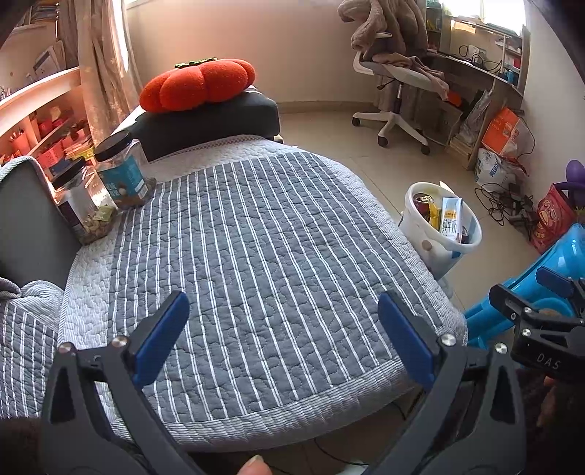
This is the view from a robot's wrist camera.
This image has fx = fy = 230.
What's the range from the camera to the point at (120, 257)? Roughly 13.2 in from the viewpoint.
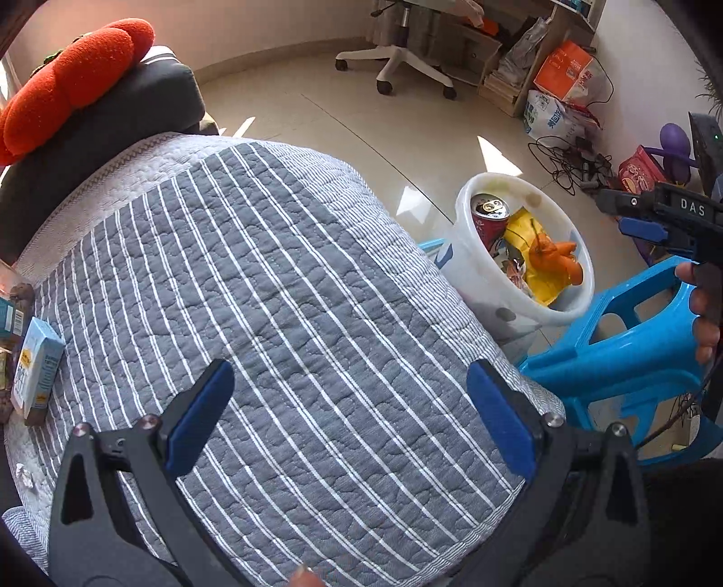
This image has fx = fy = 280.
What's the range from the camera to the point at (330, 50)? Roughly 45.9 in from the viewpoint.
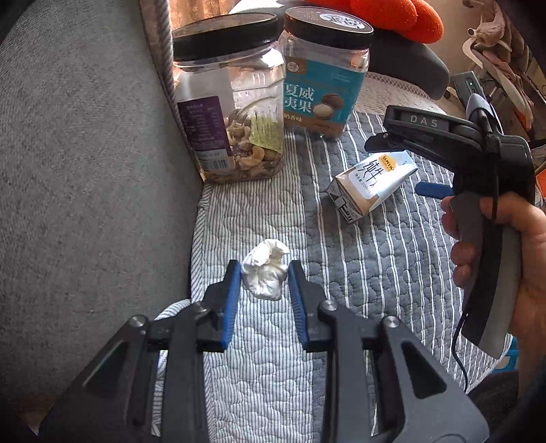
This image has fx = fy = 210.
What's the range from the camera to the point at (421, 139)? Roughly 4.7 in from the viewpoint.
